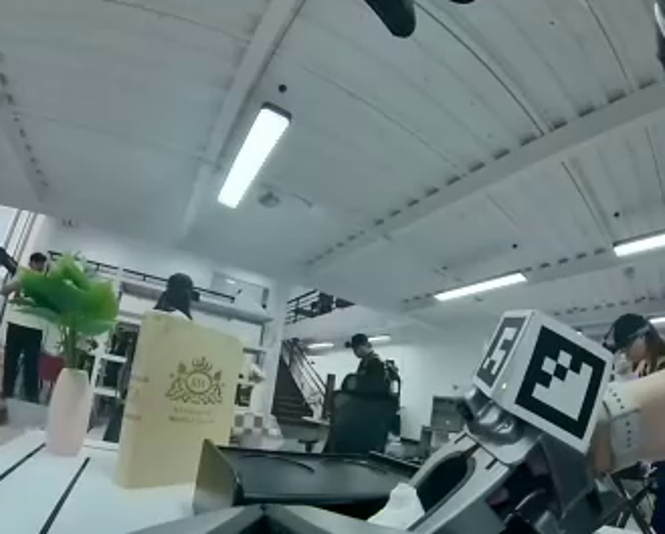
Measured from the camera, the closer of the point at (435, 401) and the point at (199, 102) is the point at (199, 102).
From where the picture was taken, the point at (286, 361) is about 5.64 meters away.
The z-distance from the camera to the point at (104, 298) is 0.34 meters.
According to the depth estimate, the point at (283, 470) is 0.26 meters from the camera.
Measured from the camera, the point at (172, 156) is 2.73 meters away.
